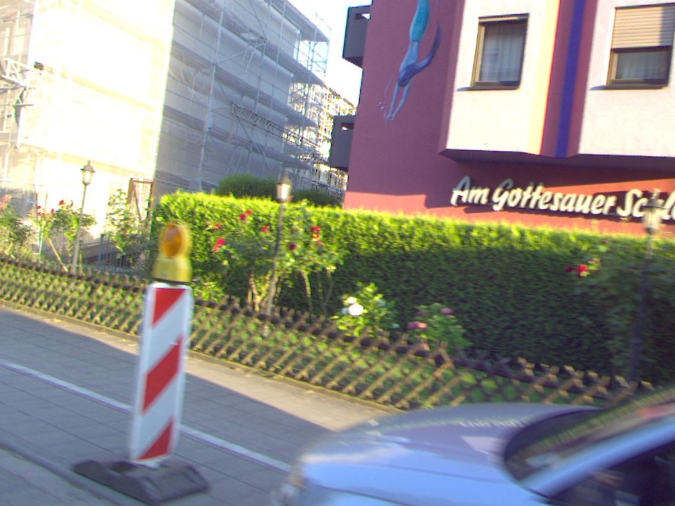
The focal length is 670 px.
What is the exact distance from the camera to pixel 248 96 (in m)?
28.3

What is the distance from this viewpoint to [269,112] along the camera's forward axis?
2853cm

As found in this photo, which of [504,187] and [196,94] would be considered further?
[196,94]

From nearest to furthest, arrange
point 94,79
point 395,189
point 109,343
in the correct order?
point 109,343
point 395,189
point 94,79

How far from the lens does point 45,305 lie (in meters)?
10.9

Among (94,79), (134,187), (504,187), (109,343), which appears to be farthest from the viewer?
(134,187)

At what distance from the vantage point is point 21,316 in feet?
35.6

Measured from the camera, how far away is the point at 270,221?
40.6 ft

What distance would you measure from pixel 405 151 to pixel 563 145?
4.15 meters

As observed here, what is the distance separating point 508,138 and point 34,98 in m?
12.5

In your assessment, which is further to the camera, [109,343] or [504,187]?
[504,187]

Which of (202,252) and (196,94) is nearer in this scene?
(202,252)

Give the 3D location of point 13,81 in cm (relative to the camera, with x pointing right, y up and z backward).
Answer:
(-796, 415, -1860)

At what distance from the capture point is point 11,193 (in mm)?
18785

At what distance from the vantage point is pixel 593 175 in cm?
1216

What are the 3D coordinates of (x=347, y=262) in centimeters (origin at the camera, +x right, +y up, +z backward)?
(19, -15, -1105)

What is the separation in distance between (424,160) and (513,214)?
2485 millimetres

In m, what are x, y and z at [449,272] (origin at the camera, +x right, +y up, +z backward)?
(1.65, -0.27, -9.66)

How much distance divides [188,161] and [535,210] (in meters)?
16.4

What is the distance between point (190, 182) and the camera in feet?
79.9

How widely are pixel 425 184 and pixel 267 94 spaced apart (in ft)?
57.9

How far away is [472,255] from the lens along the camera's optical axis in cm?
944

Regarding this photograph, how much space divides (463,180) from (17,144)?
11378 millimetres
